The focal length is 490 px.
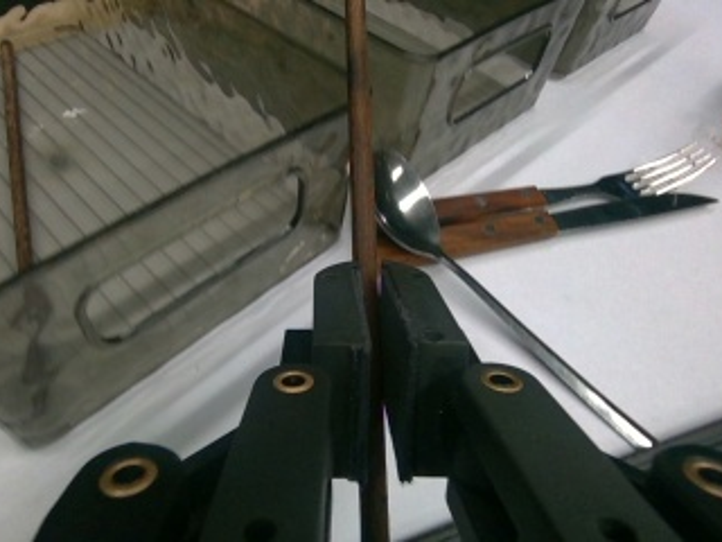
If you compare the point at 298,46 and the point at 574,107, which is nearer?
the point at 298,46

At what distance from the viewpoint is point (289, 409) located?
0.061 meters

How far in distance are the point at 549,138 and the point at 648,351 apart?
0.145 m

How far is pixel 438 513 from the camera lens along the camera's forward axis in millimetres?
163

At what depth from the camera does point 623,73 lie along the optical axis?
37.2 centimetres

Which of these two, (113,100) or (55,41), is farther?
(55,41)

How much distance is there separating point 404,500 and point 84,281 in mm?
120

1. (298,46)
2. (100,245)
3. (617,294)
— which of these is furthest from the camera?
(617,294)

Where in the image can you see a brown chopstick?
(359, 136)

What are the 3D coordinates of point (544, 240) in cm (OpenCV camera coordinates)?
(9.0, -1.5, 25.0)

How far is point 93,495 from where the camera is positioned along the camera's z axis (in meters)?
0.049

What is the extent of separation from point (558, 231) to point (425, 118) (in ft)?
0.288

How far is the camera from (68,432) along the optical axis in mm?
157

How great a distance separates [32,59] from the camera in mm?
280

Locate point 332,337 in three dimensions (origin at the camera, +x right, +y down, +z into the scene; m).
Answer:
(-0.004, 0.010, 0.075)

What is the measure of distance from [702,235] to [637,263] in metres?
0.051

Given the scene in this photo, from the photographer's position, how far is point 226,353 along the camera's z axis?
0.607 feet

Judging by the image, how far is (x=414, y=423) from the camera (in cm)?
7.5
